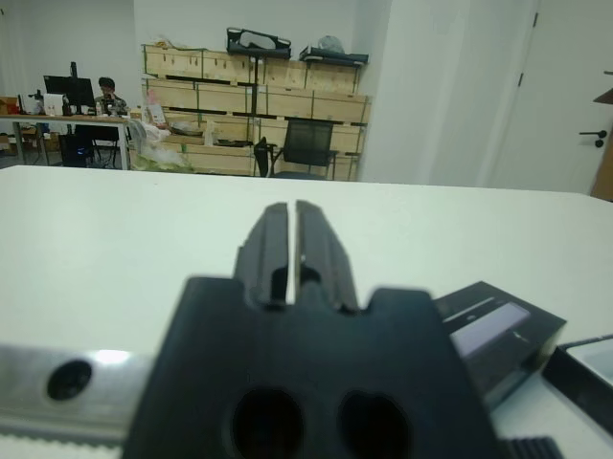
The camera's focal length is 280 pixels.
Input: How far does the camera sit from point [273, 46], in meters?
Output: That's 2.501 meters.
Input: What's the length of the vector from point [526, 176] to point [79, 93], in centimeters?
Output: About 417.1 centimeters apart.
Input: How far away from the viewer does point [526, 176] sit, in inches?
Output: The depth is 90.6 inches.
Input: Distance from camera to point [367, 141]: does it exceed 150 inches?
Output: nope
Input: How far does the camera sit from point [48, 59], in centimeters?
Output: About 294.9 centimeters.
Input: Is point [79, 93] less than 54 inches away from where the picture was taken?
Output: nope
